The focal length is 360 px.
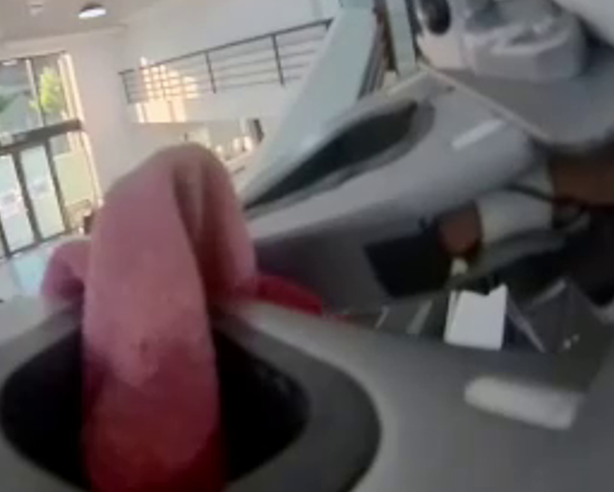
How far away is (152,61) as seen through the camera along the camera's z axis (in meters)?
6.115

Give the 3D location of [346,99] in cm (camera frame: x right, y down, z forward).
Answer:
(44.3, -134.4, 346.3)

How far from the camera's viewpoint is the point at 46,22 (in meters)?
4.674

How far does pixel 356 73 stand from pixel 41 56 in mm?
6338

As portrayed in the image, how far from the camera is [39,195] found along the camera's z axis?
6242 mm

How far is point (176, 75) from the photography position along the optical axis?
5.970 m

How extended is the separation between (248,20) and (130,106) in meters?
3.534

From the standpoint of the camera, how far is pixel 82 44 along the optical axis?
561.2 cm

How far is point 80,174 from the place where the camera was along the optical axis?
22.503ft

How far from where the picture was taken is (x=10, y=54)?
4.525 meters

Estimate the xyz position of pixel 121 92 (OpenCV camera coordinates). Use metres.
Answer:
(-3.874, -3.222, 6.632)

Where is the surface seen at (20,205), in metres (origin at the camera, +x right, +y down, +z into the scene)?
(-5.698, -0.440, 5.907)

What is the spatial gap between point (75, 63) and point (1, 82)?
167.4 cm

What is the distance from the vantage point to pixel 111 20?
5.745 m

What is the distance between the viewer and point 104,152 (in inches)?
266.08
